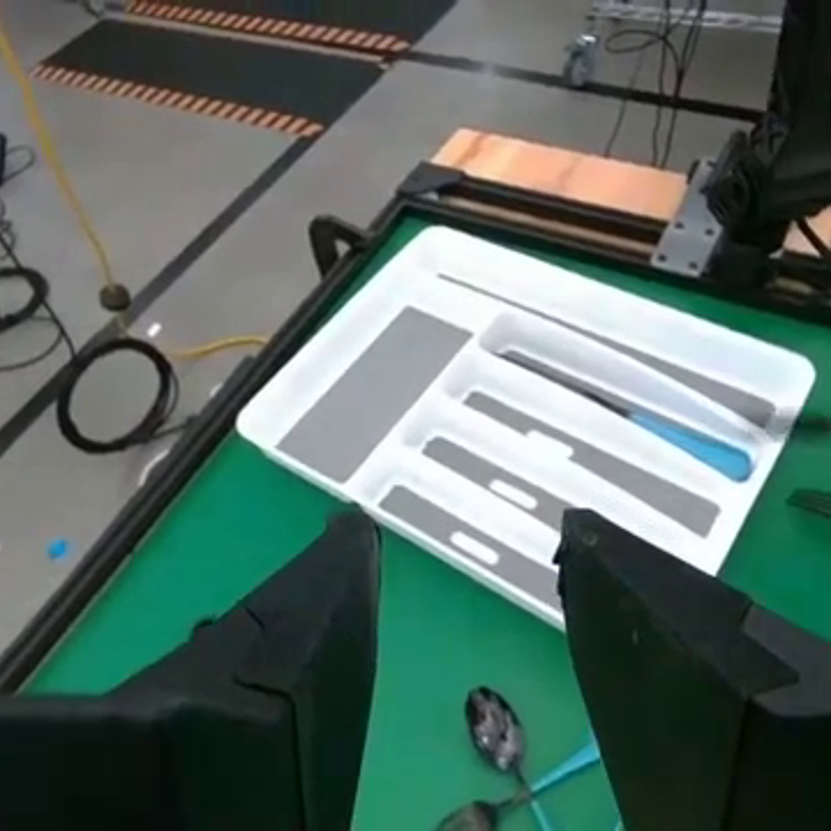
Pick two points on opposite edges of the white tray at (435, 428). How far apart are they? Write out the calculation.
True size ≈ 39.2 cm
Edges: (340, 313), (741, 523)
Apparent size = √((741 − 340)² + (523 − 313)²) = 453 px
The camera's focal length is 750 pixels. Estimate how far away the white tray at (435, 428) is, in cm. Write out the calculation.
Depth = focal length × true size ÷ apparent size = 750 × 39.2 ÷ 453 = 64.9 cm
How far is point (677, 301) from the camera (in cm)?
72.4
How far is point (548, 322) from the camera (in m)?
0.675
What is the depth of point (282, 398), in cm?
67.2
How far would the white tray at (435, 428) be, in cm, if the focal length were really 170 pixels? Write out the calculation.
Depth = focal length × true size ÷ apparent size = 170 × 39.2 ÷ 453 = 14.7 cm
